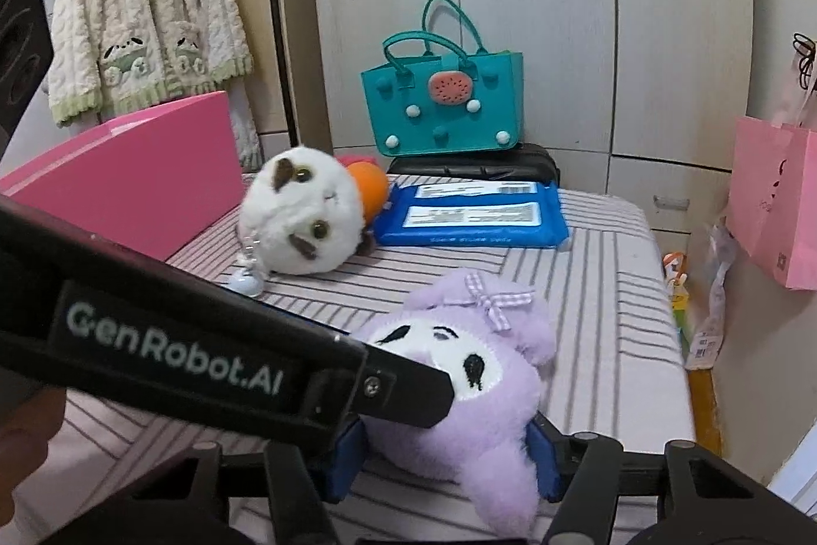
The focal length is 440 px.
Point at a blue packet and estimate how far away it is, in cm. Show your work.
Location: (467, 214)
Edge pixels: (382, 212), (562, 214)
Span in pixels = √((562 - 382)² + (214 - 212)²) = 180 px
Real span ≈ 13.0 cm
Depth = focal length × real span / span in pixels = 440 × 13.0 / 180 = 31.8 cm
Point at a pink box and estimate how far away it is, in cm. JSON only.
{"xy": [146, 179], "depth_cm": 26.5}
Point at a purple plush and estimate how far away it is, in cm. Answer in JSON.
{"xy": [483, 328], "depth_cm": 15.6}
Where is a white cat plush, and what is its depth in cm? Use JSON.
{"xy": [300, 221], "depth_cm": 22.7}
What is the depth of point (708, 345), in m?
1.018
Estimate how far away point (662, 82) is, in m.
0.817
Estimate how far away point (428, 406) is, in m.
0.123
